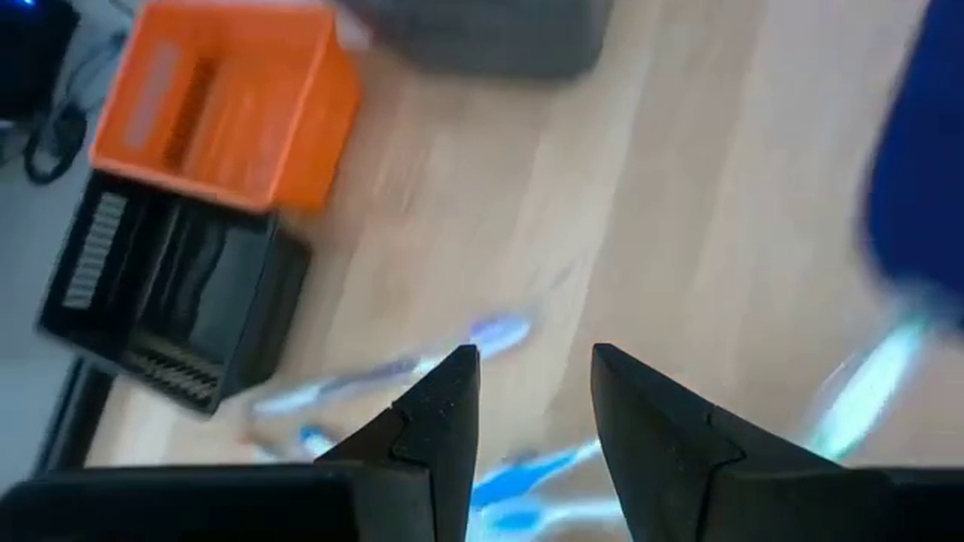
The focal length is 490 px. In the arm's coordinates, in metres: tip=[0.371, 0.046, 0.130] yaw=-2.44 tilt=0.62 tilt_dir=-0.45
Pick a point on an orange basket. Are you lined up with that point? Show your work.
Orange basket: pixel (226, 127)
Spot straight below the gripper: (586, 370)
Gap right in the image ≈ -0.238 m
Gap up in the image ≈ 0.168 m
Image right, in the arm's axes = (cos(yaw), sin(yaw)) = (cos(-2.44), sin(-2.44)) = (-0.764, -0.645)
Image up, in the arm's axes = (-sin(yaw), cos(yaw)) = (0.645, -0.764)
Move = gap right · image right + gap up · image up = -0.238 · (-0.764, -0.645) + 0.168 · (0.645, -0.764) = (0.290, 0.025) m
Goal = tip + move = (0.371, 0.046) + (0.290, 0.025) = (0.661, 0.071) m
Length of the move = √(0.290² + 0.025²) = 0.291 m
Lined up (within 0.02 m)? 0.291 ≥ 0.02, so no
